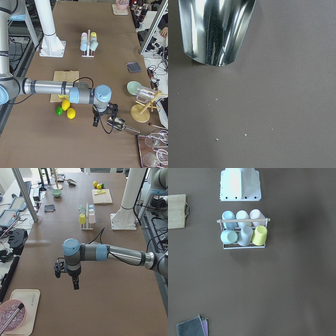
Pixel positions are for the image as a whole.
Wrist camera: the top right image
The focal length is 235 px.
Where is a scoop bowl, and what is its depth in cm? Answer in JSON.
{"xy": [217, 3], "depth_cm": 29.9}
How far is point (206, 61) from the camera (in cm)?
30.9
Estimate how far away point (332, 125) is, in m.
0.326
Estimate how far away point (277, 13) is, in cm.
32.3
